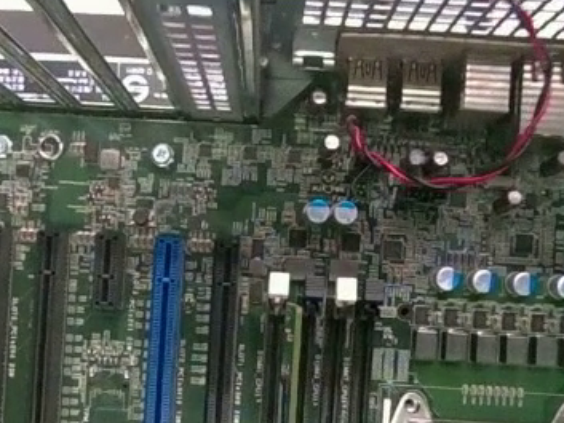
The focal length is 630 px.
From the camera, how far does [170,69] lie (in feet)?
0.575

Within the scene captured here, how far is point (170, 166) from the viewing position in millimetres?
225

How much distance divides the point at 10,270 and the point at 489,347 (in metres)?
0.170

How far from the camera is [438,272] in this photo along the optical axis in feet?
0.708

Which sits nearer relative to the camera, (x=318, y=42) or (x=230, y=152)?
(x=318, y=42)

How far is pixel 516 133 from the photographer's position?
0.202m

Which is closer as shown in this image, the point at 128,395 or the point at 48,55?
the point at 48,55

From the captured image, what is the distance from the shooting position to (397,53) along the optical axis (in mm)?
206

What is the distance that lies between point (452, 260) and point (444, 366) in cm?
3.7

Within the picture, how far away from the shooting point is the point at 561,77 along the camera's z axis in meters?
0.202

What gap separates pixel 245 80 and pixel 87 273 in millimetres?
90

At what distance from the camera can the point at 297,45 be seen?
0.202 meters

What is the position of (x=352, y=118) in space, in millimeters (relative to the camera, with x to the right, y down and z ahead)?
(24, -31, 222)

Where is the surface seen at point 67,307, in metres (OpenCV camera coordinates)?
(-0.076, 0.034, 0.217)

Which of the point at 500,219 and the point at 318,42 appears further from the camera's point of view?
the point at 500,219

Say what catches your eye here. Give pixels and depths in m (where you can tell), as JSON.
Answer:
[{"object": "ram", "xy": [293, 398]}, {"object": "white latches", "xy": [278, 283], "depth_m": 0.204}]

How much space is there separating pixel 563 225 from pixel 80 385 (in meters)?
0.180

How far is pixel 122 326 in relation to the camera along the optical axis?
21.8 cm
